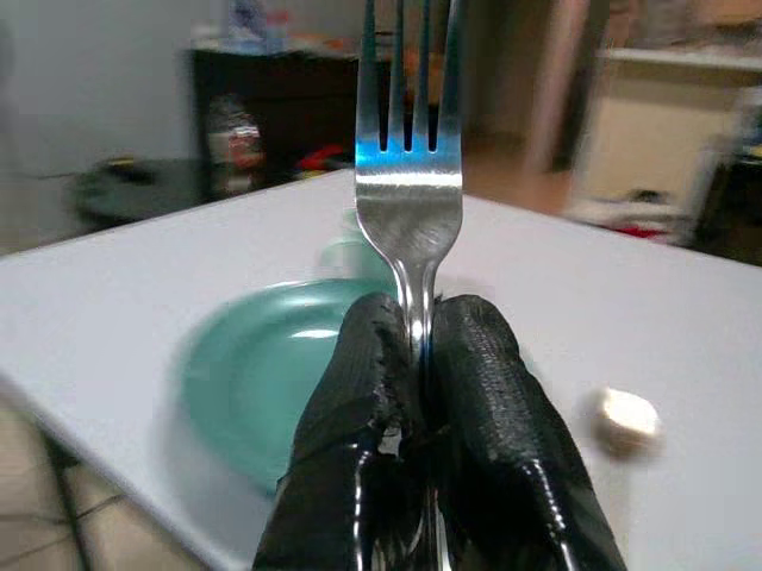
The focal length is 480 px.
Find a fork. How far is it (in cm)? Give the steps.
Pixel: (408, 189)
Endpoints: (356, 196), (461, 196)
Apparent size = 461 - 356 = 105 px
Actual size ≈ 2.5 cm
Distance from the camera = focal length * actual size / apparent size = 480 * 2.5 / 105 = 11.4 cm
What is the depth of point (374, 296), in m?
0.09
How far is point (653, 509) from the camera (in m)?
0.26
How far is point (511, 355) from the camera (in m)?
0.07
